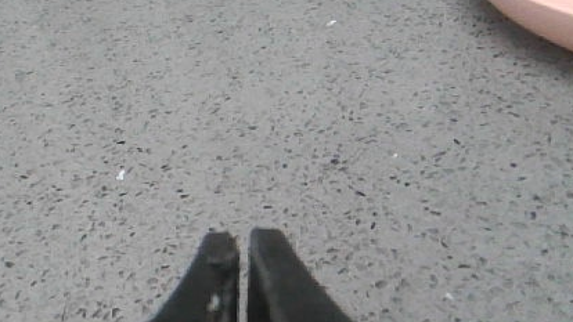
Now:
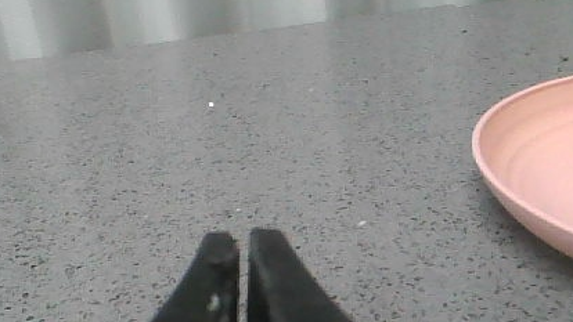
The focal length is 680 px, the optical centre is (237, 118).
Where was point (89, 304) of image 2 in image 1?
[42, 107]
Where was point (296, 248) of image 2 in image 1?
[262, 48]
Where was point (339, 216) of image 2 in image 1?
[308, 16]
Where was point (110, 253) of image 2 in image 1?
[63, 59]
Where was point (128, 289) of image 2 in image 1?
[83, 92]
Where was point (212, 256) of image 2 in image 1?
on the gripper
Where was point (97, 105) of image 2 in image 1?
out of view
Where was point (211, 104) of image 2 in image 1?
out of view
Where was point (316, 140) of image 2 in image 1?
out of view
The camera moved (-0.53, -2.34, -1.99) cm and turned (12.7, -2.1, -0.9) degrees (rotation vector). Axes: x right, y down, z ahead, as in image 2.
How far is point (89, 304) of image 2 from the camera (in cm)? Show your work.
In image 1: (42, 107)
Lens distortion: small
Corrected for the turn = (42, 107) rotated by (-12.7, 2.1, 0.9) degrees = (64, 256)
Parallax in y = 256 - 304 = -48 px
Pixels from centre = 256 - 118 = 138 px
Depth = (focal length × move down - pixels from centre × move ahead) / parallax = (680 × (-2.34) - 138 × (-1.99)) / (-48) = (-1591.2 - (-274.62)) / (-48) = -1316.58 / (-48) = 27.4 cm
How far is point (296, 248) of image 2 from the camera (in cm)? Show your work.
In image 1: (262, 48)
Lens distortion: small
Corrected for the turn = (262, 48) rotated by (-12.7, 2.1, 0.9) degrees = (287, 200)
Parallax in y = 200 - 248 = -48 px
Pixels from centre = 200 - 118 = 82 px
Depth = (focal length × move down - pixels from centre × move ahead) / parallax = (680 × (-2.34) - 82 × (-1.99)) / (-48) = (-1591.2 - (-163.18)) / (-48) = -1428.02 / (-48) = 29.8 cm
